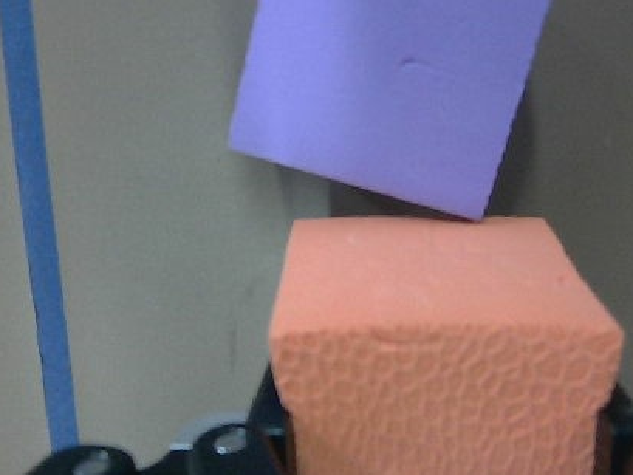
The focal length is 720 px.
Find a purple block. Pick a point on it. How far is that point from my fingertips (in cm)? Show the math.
Where the fingertips would meet: pixel (432, 370), depth ≈ 15.9 cm
Purple block: pixel (393, 71), depth ≈ 15.5 cm
Ahead = object depth - fingertip depth = 15.5 - 15.9 = -0.4 cm
Right of the fingertips ≈ -0.9 cm
Down from the fingertips ≈ -6.5 cm
Straight-line distance = √(ahead² + right² + down²) = √((-0.4)² + (-0.9)² + (-6.5)²) = 6.6 cm
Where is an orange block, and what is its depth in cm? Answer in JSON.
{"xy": [437, 305], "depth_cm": 12.5}
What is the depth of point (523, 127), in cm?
22.1
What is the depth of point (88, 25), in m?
0.22
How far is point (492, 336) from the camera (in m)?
0.12
